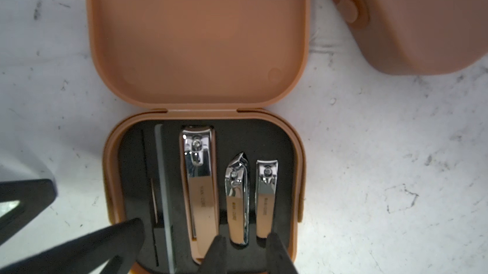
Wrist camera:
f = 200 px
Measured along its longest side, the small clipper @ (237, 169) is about 0.056 metres.
